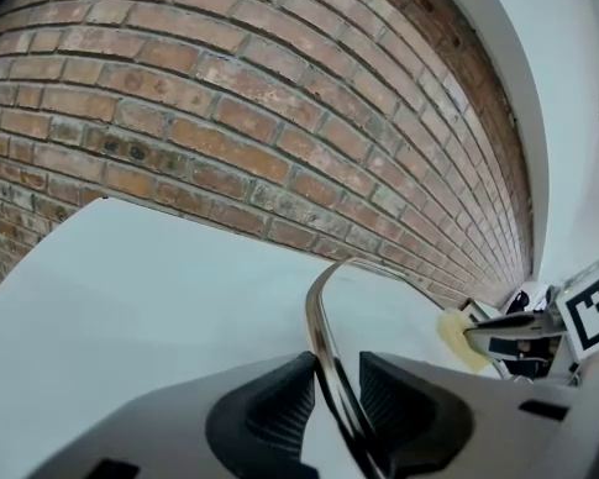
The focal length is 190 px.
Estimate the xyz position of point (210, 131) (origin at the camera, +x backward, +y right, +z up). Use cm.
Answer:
(-31.2, -16.3, 19.4)

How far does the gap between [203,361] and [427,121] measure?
0.59 meters

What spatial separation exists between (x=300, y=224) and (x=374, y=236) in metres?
0.22

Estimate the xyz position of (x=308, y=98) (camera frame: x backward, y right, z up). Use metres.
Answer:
(-0.311, 0.007, 0.263)

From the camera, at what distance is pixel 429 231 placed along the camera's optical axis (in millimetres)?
529

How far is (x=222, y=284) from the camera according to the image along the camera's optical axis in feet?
0.65

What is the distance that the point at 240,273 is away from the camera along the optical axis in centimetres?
22.5

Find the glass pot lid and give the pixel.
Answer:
[319,315]

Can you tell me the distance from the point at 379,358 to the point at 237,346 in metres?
0.12

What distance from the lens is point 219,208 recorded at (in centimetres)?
38.0

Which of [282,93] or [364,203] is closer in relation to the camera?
[282,93]

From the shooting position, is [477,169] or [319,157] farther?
[477,169]

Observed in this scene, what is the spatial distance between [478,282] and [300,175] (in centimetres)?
129.0

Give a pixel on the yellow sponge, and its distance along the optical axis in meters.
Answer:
(452, 333), 0.173 meters

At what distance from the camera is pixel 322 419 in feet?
0.36

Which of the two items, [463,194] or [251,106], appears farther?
[463,194]

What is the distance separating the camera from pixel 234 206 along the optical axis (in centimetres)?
38.5

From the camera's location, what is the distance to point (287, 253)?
1.031 ft

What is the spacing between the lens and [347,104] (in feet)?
1.06
